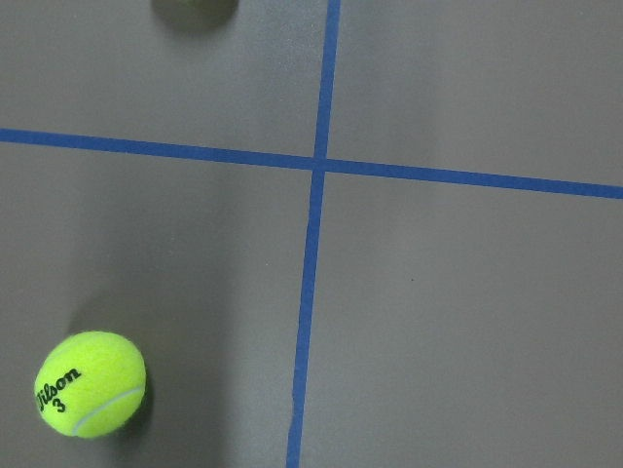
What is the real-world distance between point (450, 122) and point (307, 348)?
8.51 inches

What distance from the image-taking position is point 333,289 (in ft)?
1.165

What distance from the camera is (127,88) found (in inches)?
14.02

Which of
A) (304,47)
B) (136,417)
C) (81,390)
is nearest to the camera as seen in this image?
(81,390)

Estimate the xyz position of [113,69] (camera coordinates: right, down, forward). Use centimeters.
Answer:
(-15.8, -12.9, 35.6)

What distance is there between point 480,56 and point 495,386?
0.270 meters

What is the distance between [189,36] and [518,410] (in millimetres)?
399

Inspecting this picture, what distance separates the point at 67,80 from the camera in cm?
35.4

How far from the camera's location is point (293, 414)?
348 millimetres

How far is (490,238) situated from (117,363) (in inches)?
11.58

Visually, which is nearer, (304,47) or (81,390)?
(81,390)

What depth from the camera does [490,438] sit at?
355 mm

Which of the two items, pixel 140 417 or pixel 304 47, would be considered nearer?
pixel 140 417

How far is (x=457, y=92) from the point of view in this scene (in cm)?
37.0

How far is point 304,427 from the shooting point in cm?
34.8

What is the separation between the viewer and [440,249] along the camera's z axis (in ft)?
1.186

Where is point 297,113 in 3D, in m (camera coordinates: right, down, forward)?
(-0.011, -0.096, 0.362)

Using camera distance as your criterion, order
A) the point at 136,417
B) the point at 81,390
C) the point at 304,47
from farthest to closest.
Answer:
the point at 304,47, the point at 136,417, the point at 81,390

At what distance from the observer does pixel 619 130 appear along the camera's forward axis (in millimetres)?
375

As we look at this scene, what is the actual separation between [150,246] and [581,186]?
1.156 feet

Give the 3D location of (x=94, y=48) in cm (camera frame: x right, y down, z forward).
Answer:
(-17.3, -14.6, 35.7)

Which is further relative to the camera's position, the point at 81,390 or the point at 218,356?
the point at 218,356

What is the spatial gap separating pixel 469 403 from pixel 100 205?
32.9 centimetres
